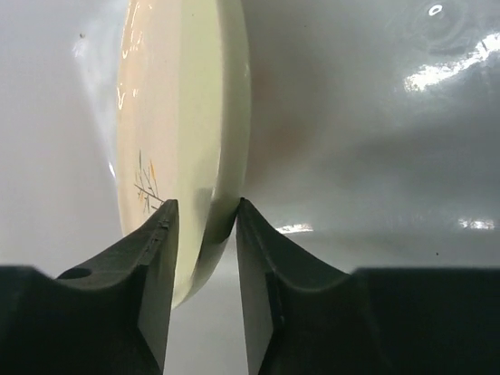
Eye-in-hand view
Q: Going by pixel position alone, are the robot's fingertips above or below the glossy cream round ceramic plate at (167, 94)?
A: Below
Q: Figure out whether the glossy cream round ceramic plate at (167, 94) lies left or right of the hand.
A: Left
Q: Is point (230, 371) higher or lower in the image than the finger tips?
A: Lower
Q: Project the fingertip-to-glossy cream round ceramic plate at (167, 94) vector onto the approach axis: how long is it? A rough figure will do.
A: 7 centimetres
